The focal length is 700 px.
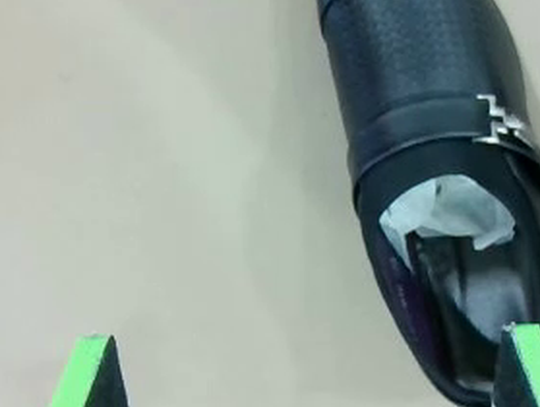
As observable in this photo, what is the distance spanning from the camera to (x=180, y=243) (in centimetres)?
41.5

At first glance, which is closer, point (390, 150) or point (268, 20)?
point (390, 150)

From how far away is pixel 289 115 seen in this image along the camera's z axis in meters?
0.383

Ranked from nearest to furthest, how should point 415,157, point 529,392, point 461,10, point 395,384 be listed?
point 529,392
point 415,157
point 461,10
point 395,384

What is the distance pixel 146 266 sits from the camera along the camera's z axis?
0.425 metres

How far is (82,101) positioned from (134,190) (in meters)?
0.067

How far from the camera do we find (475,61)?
0.946 feet

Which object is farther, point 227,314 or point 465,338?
point 227,314

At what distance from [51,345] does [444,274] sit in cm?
28.7

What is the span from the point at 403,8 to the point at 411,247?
10.6 cm

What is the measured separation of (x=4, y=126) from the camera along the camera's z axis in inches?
17.93

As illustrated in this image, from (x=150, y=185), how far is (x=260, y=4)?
125 millimetres

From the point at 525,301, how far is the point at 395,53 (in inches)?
4.74

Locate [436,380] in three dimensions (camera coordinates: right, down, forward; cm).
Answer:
(7.0, 7.6, 28.7)

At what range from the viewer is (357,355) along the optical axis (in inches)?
15.09

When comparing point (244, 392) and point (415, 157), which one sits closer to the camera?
point (415, 157)

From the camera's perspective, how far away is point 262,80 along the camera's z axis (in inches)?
15.22

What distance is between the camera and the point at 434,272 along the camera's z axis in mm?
291

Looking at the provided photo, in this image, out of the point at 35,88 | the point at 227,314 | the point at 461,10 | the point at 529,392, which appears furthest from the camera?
the point at 35,88

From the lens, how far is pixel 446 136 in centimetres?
26.7

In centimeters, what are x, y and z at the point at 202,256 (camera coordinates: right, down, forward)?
(-4.0, 3.1, 41.1)

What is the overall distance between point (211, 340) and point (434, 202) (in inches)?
7.33

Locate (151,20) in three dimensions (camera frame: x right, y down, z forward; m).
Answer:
(-0.071, -0.109, 0.407)
